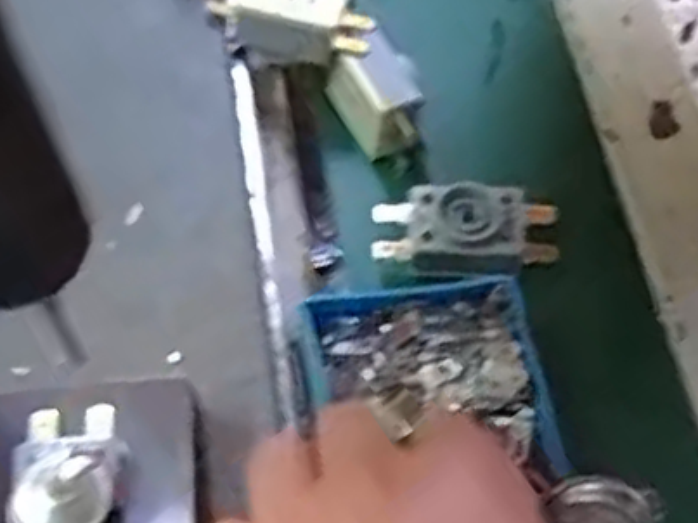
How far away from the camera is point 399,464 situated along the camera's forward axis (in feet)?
0.855

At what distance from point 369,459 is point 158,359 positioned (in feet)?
0.316

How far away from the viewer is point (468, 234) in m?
0.374

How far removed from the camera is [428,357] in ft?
1.157

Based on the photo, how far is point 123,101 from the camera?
1.211 ft

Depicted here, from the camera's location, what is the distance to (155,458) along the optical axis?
0.295m

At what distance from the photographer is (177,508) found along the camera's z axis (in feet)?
0.944

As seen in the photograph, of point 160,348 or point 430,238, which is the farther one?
point 430,238

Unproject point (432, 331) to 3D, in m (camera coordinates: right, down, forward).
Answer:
(0.026, 0.022, 0.356)

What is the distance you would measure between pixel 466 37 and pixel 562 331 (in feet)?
0.416

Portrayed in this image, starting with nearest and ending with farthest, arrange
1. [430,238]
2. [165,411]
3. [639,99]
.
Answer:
1. [165,411]
2. [430,238]
3. [639,99]

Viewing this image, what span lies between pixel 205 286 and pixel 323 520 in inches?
4.88

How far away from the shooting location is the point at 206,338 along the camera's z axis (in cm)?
34.2

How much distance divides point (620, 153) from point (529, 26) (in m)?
0.075

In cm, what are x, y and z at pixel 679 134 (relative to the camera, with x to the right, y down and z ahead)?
(11.7, -4.5, 41.0)

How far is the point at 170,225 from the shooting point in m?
0.364

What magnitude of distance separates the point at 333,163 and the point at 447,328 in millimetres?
96

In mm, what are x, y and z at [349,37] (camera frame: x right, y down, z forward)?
(0, -81, 404)

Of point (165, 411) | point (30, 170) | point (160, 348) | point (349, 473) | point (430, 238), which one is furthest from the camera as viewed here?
point (430, 238)

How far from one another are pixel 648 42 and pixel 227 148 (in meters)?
0.169

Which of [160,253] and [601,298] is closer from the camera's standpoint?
[160,253]

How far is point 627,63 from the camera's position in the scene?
42.9cm
